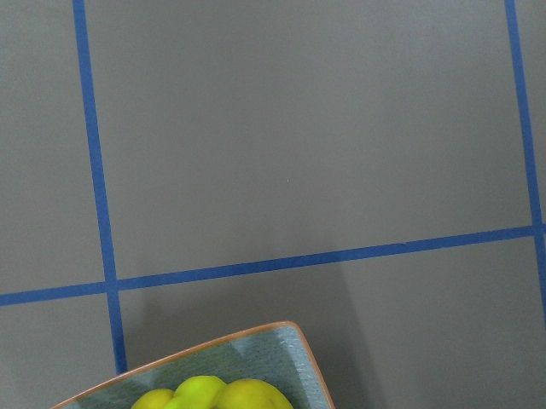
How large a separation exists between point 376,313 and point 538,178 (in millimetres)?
209

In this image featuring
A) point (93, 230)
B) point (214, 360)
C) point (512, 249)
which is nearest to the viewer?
point (214, 360)

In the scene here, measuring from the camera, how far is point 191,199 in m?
0.363

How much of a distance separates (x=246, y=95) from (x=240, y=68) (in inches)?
1.02

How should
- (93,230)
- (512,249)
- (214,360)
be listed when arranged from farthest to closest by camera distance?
(512,249), (93,230), (214,360)

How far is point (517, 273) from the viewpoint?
0.386 m

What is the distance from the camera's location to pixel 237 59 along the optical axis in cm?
36.7

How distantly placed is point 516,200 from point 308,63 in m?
0.242

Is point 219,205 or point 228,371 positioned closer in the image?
point 228,371

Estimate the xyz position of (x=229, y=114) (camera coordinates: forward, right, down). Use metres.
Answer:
(0.366, -0.041, -0.085)

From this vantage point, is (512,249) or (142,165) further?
(512,249)

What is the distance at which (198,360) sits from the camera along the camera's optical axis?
305mm

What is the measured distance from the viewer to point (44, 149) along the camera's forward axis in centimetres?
35.5

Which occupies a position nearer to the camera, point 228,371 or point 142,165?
point 228,371

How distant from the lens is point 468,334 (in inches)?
15.04

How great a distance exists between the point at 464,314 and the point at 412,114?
0.655 feet

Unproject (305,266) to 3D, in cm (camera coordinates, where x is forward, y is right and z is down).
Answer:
(37.1, 3.1, 5.6)

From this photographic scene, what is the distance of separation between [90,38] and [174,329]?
27.5 cm

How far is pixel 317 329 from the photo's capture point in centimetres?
37.1

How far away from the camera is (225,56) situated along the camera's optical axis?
36.6cm

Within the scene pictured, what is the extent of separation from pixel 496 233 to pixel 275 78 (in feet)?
0.850

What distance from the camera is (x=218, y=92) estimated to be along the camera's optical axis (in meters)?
0.366

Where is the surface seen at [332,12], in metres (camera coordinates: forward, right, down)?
(0.374, 0.056, -0.183)
